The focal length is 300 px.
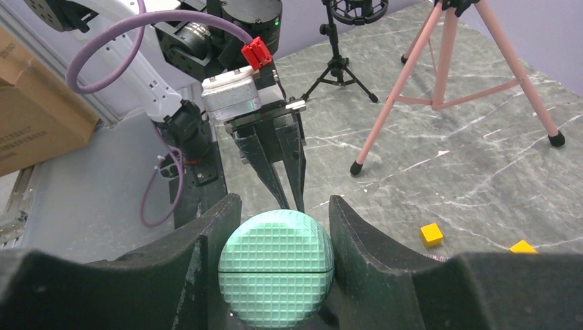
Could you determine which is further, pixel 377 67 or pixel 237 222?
pixel 377 67

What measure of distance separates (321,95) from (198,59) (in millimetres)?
444

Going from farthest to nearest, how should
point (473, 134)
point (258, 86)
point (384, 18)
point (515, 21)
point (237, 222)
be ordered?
point (384, 18) → point (515, 21) → point (473, 134) → point (258, 86) → point (237, 222)

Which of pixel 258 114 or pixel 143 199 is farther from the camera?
pixel 143 199

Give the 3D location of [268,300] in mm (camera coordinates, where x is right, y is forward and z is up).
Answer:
(-9, 99, -45)

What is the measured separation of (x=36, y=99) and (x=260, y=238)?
88.6 centimetres

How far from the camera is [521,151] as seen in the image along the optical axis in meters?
0.523

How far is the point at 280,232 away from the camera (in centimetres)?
10.3

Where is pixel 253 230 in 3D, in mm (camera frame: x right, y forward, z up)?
(-15, 104, -23)

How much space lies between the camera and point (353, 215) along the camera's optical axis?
111 millimetres

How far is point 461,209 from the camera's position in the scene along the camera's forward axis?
489mm

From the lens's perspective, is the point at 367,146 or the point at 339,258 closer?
the point at 339,258

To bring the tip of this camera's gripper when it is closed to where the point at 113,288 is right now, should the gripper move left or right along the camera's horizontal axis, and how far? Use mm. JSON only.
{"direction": "left", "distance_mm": 23}

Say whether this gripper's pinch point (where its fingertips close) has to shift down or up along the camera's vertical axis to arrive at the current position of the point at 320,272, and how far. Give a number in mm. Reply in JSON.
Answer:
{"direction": "down", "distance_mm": 18}

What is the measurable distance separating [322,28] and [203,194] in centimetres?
42.8

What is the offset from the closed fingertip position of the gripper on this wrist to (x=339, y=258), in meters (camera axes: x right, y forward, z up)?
(0.020, -0.049, -0.013)

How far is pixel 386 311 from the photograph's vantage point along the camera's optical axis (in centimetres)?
5.6

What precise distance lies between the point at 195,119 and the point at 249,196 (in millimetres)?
197

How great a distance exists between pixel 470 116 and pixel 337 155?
0.275 meters

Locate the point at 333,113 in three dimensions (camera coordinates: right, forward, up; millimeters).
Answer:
(84, 692, 117)

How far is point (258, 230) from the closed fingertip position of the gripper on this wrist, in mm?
46

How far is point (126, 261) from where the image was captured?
6.5 centimetres

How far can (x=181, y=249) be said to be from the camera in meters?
0.078

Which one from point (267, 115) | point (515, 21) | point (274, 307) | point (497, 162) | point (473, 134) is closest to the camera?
point (274, 307)

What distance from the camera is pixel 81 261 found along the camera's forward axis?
60.7cm

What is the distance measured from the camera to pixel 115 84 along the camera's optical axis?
2.708 feet

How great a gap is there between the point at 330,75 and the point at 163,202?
0.501m
